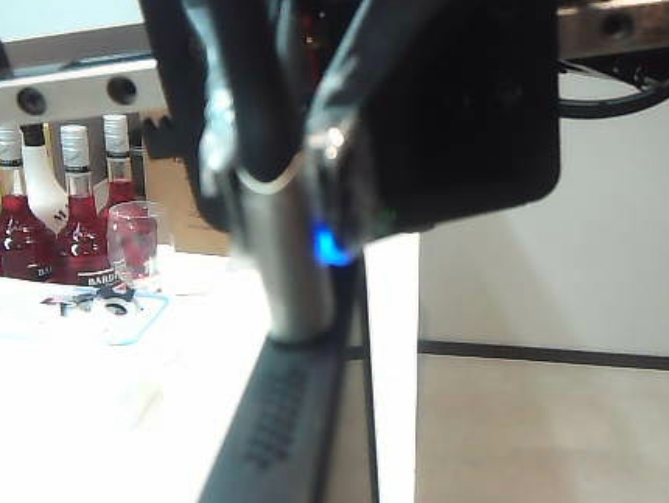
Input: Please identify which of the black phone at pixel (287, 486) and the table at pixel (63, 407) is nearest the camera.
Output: The black phone.
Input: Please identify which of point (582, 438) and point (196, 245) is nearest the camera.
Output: Point (196, 245).
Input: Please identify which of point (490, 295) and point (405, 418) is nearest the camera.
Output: Point (405, 418).
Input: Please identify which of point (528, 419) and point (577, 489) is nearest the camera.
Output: Point (577, 489).
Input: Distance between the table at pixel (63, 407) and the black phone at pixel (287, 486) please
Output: 0.79m.
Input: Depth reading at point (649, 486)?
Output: 1.83m.
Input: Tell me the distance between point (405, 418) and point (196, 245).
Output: 0.60m.
